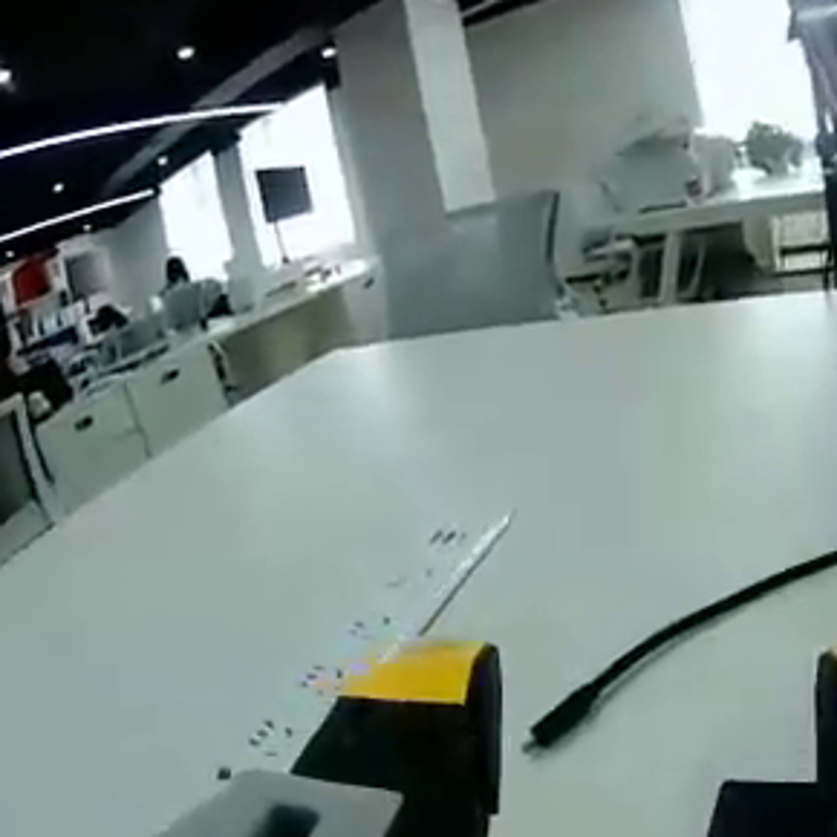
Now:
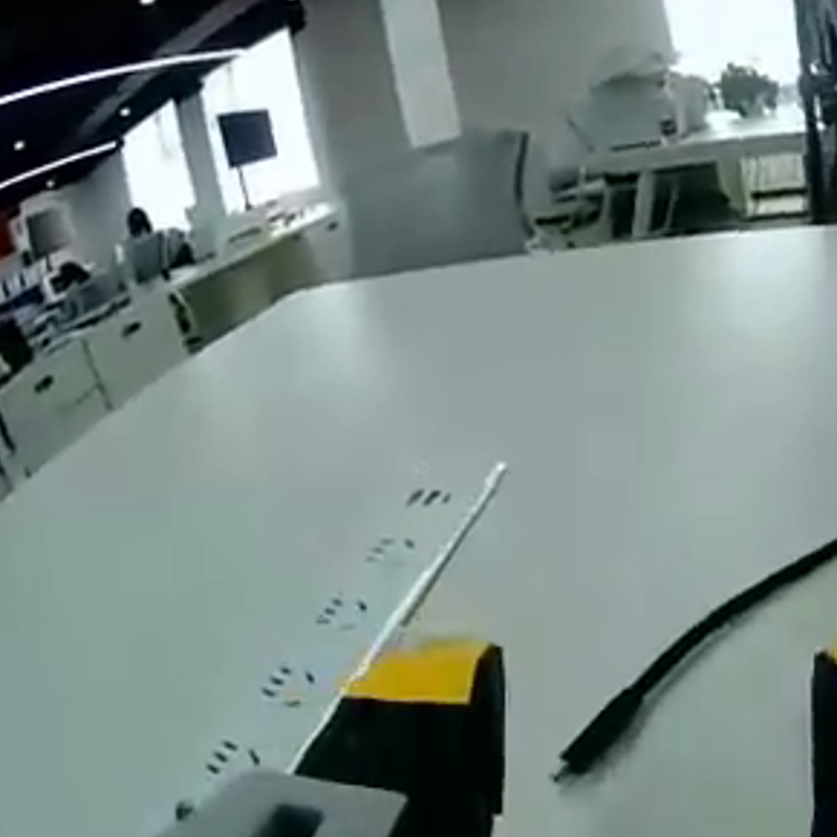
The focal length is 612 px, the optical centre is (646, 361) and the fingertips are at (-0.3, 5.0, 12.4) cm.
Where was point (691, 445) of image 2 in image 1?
[677, 493]
